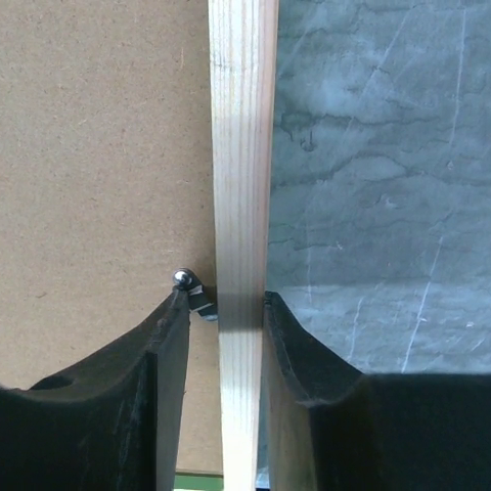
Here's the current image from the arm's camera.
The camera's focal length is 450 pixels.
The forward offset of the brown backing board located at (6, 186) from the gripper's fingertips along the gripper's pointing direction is 2.3cm.
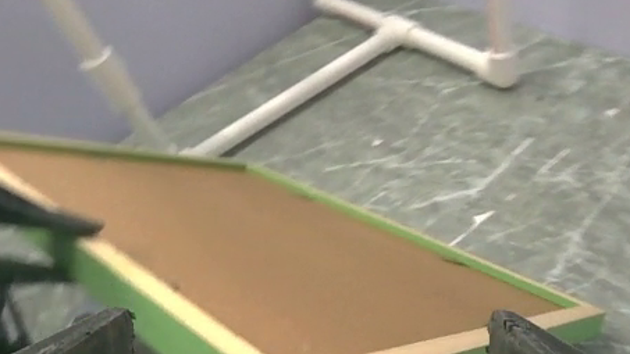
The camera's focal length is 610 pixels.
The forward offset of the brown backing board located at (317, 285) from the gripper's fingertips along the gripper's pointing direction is 12.6cm.
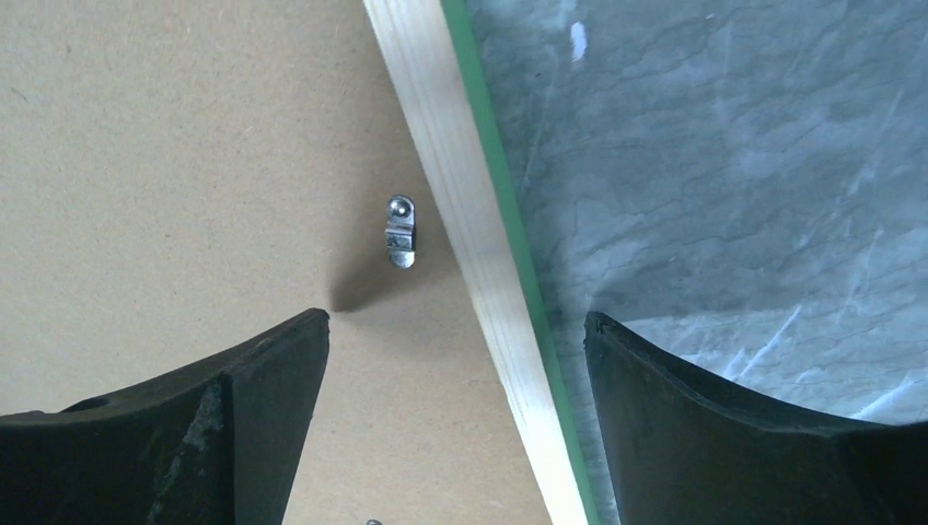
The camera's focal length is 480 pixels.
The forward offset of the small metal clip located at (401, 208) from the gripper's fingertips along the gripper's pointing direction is 1.8cm.
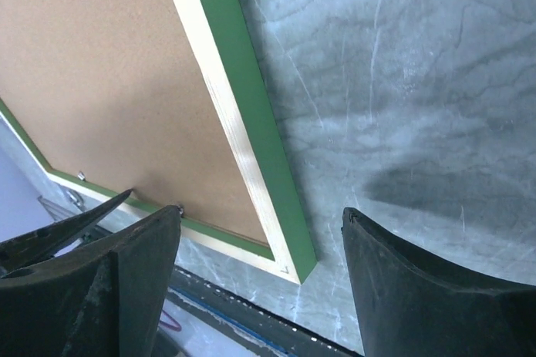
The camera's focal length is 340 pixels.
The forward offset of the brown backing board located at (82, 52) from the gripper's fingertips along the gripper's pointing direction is 11.9cm.
